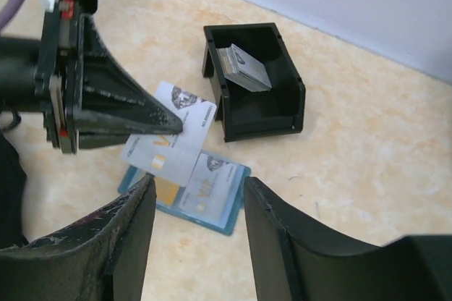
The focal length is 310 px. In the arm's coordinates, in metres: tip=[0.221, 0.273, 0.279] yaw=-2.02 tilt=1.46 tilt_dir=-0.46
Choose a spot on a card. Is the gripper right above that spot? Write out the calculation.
Card: pixel (163, 155)
Going straight down, the gripper lands at: (182, 281)
Gap right in the picture ≈ -0.023 m
Gap up in the picture ≈ 0.058 m
Picture right, in the arm's axes = (cos(yaw), sin(yaw)) = (cos(-2.02), sin(-2.02)) = (-0.434, -0.901)
Picture up, in the arm's axes = (-sin(yaw), cos(yaw)) = (0.901, -0.434)
Move = gap right × picture right + gap up × picture up = -0.023 × (-0.434, -0.901) + 0.058 × (0.901, -0.434) = (0.062, -0.004) m
New position = tip + move = (0.221, 0.273) + (0.062, -0.004) = (0.283, 0.269) m
Length of the move = √(0.062² + (-0.004)²) = 0.062 m
Lined up (within 0.02 m)? 0.062 ≥ 0.02, so no
